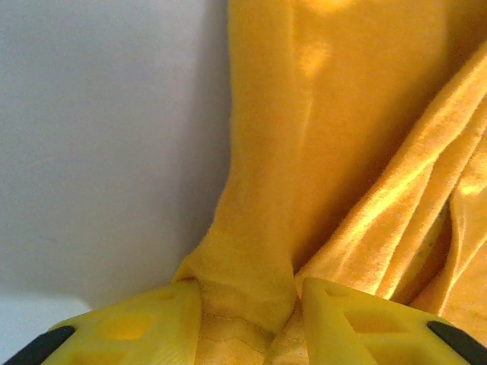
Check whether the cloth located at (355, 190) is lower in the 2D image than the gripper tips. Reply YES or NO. NO.
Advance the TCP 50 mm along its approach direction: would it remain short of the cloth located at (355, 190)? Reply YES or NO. NO.
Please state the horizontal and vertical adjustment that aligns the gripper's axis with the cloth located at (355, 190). You'd move 3.5 cm to the right and 2.7 cm up.
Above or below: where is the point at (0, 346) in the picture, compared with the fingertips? The point at (0, 346) appears below the fingertips in the picture.
